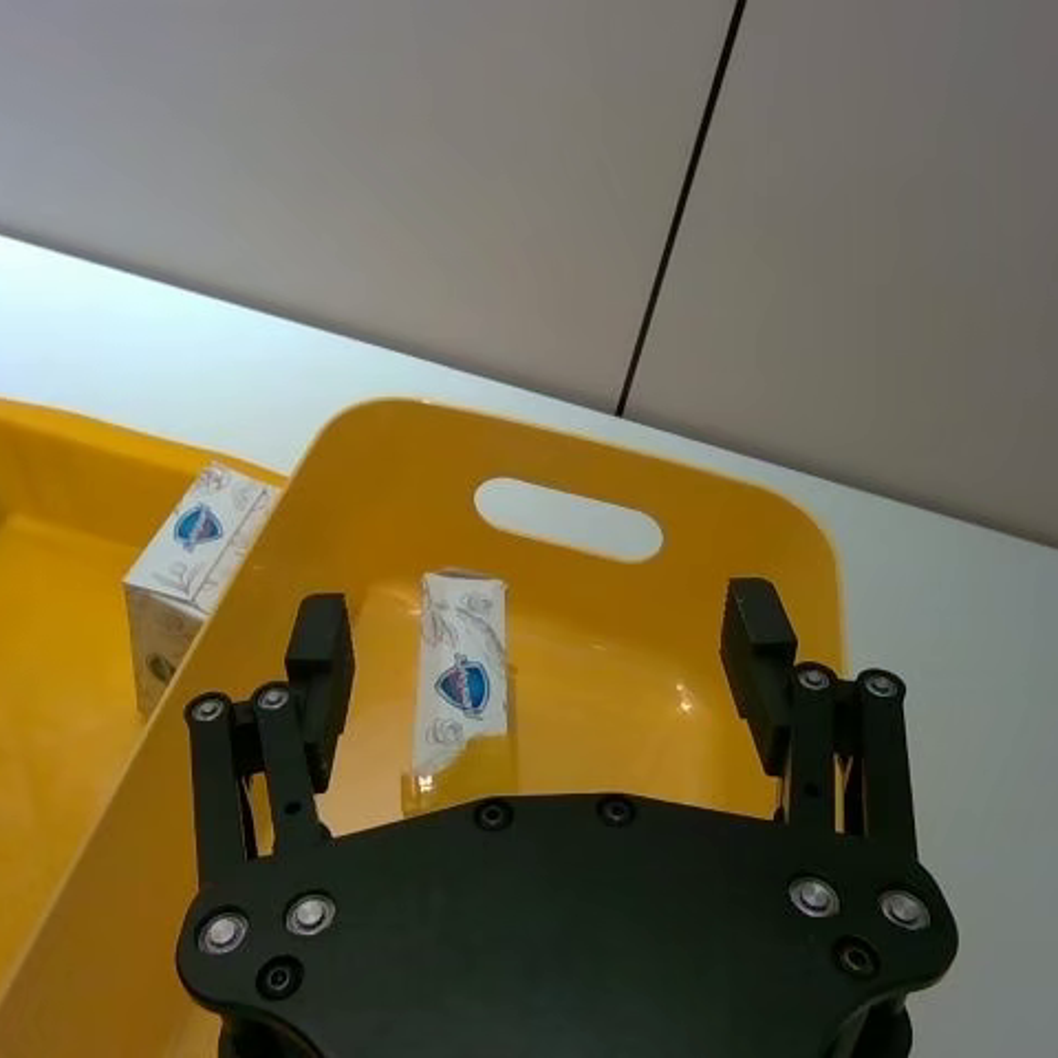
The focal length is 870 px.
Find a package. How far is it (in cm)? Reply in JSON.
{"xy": [179, 578], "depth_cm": 28.5}
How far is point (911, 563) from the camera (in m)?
0.468
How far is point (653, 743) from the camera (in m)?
0.378
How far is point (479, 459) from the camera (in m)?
0.344
